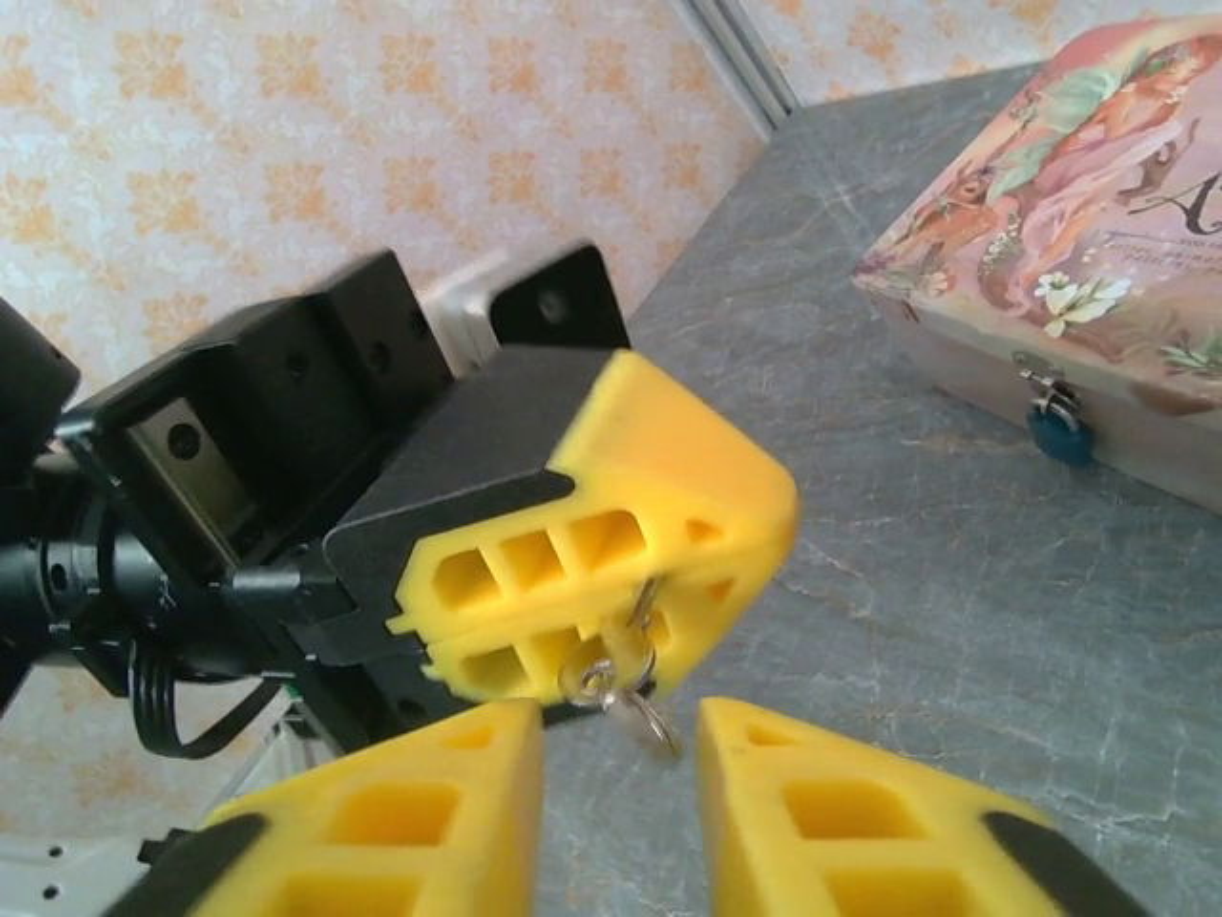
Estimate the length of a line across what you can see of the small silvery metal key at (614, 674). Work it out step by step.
Real size ≈ 1.5 cm
Edges: (559, 682), (652, 670)
Size in pixels = √((652 - 559)² + (682 - 670)²) = 94 px
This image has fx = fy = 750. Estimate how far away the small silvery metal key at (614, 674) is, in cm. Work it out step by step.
Distance = focal length · real size / size in pixels = 750 · 1.5 / 94 = 12.0 cm
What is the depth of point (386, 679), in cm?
13.0
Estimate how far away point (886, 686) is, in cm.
33.7
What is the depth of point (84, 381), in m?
0.56
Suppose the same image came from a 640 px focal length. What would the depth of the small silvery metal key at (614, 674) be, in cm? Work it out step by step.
Distance = focal length · real size / size in pixels = 640 · 1.5 / 94 = 10.2 cm
